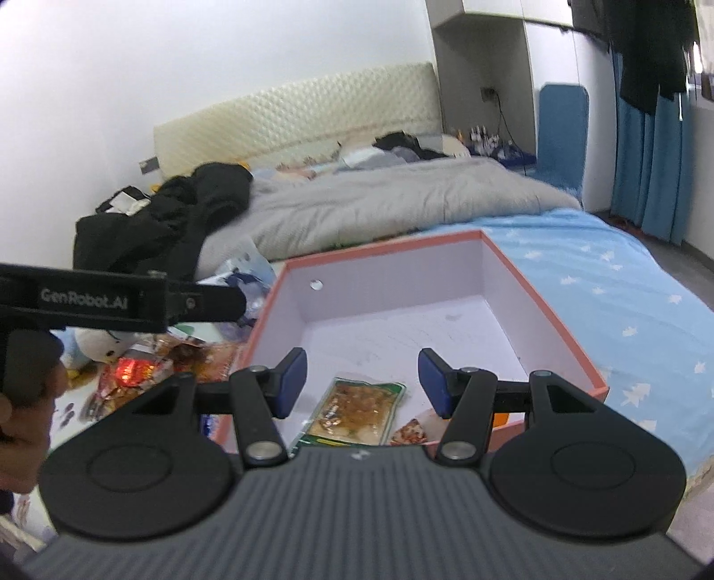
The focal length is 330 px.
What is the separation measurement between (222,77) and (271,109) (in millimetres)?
421

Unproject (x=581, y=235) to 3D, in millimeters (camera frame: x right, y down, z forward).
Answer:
(493, -93, 623)

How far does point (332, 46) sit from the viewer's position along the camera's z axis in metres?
1.625

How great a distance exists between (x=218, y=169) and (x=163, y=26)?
1.674m

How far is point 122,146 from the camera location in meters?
1.708

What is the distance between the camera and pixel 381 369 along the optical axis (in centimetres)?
41.9

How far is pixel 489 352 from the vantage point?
15.89 inches

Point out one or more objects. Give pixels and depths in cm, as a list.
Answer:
- green-edged snack packet (357,412): 34.7 cm
- pink-rimmed box (524,324): 34.6 cm
- headboard (294,116): 174.4 cm

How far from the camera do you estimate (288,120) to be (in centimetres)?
174.9

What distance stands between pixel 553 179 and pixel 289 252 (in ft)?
4.674

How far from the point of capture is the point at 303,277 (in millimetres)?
504

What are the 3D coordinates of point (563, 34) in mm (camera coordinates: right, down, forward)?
(1132, -1365, 1215)

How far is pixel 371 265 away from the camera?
0.494 m

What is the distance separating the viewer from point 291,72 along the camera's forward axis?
167.6 centimetres

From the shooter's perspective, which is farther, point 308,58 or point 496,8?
point 308,58

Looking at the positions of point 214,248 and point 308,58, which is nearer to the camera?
point 214,248

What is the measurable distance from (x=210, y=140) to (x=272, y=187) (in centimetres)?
109.3

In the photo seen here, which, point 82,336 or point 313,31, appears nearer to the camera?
point 82,336
